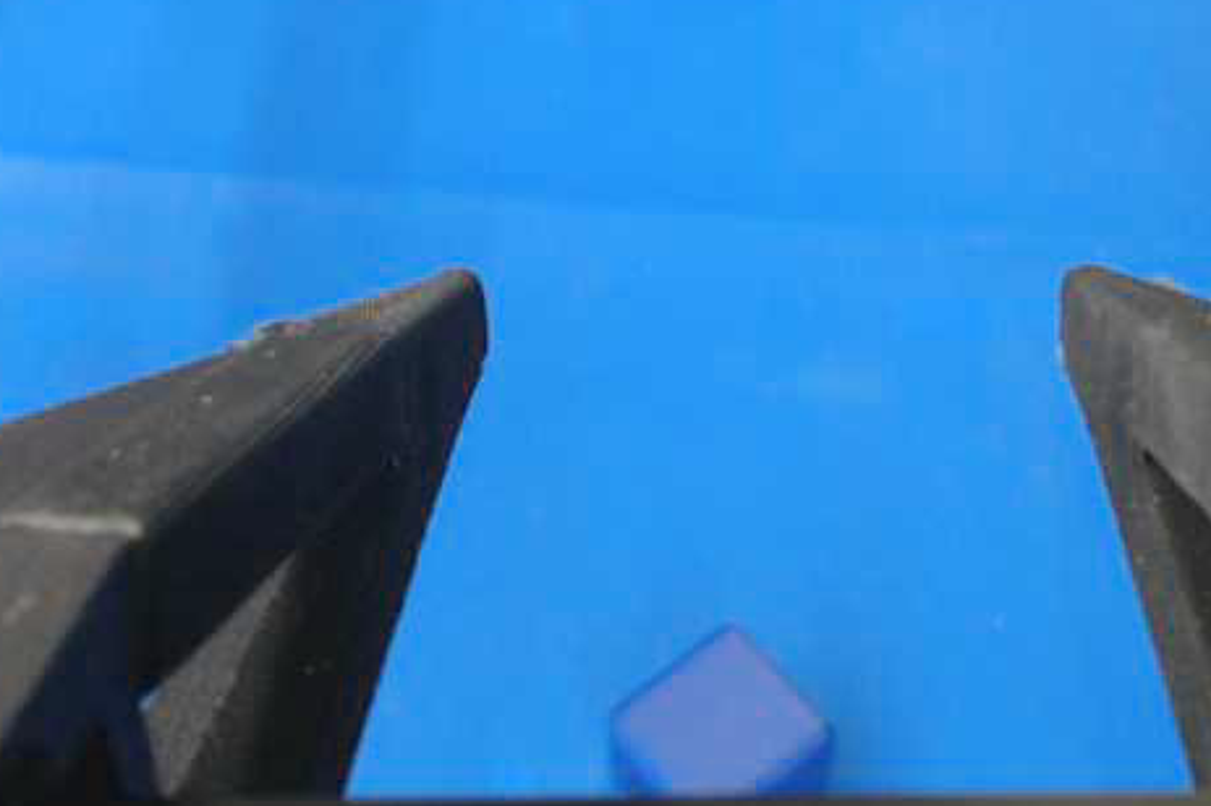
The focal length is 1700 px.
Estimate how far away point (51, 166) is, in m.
0.546
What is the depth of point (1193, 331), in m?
0.125
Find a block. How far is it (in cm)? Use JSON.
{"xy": [720, 723], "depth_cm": 39.2}
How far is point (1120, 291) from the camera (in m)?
0.138
